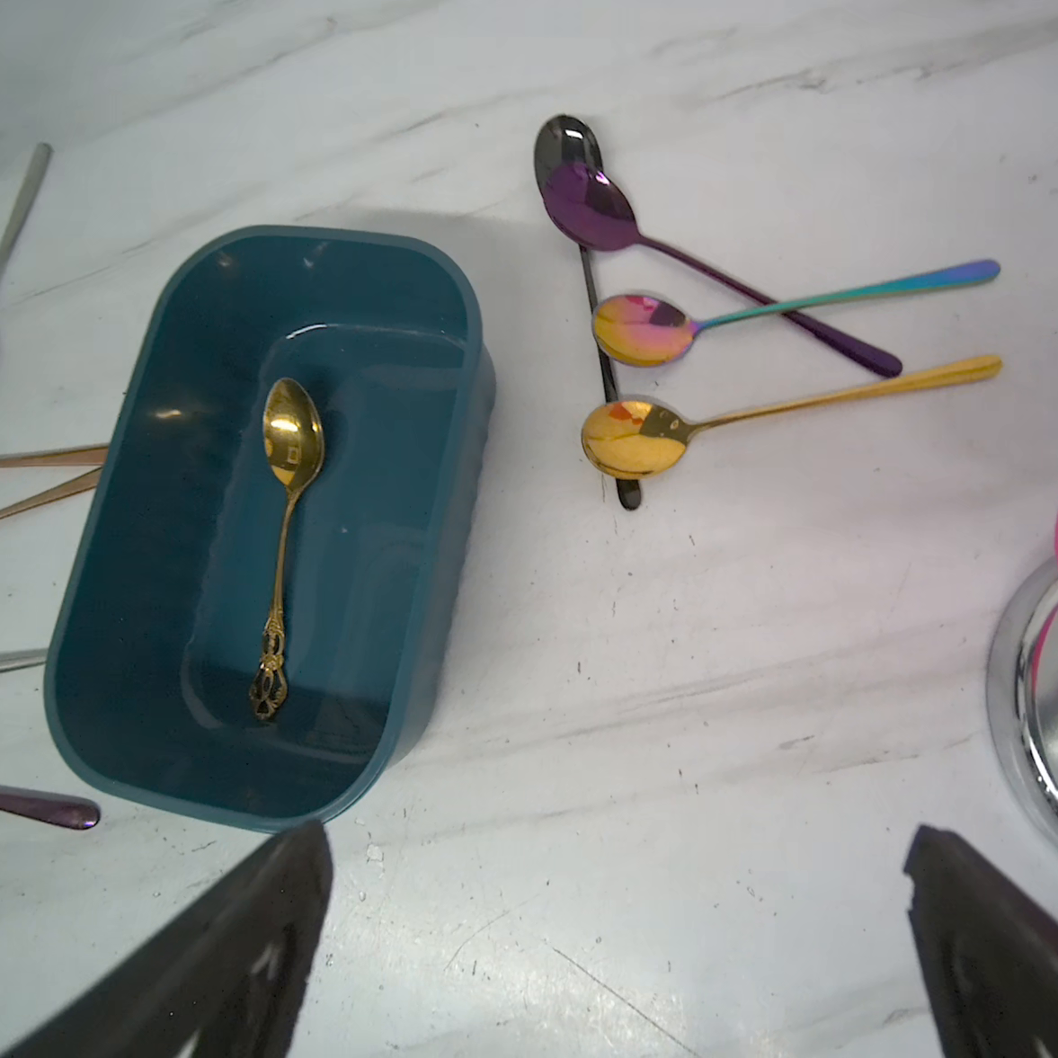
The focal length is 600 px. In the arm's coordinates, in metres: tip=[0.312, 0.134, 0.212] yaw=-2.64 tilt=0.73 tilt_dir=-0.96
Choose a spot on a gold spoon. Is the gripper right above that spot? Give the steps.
Gold spoon: pixel (636, 434)
Where the gripper would land: (660, 749)
Offset right in the picture ≈ -0.009 m
Offset up in the picture ≈ 0.136 m
Picture right, in the arm's axes = (cos(yaw), sin(yaw)) = (cos(-2.64), sin(-2.64)) = (-0.877, -0.481)
Picture up, in the arm's axes = (-sin(yaw), cos(yaw)) = (0.481, -0.877)
Move = offset right × picture right + offset up × picture up = -0.009 × (-0.877, -0.481) + 0.136 × (0.481, -0.877) = (0.073, -0.115) m
New position = tip + move = (0.312, 0.134) + (0.073, -0.115) = (0.385, 0.019) m
Distance to move = √(0.073² + (-0.115)²) = 0.136 m
Lined up (within 0.02 m)? 0.136 ≥ 0.02, so no
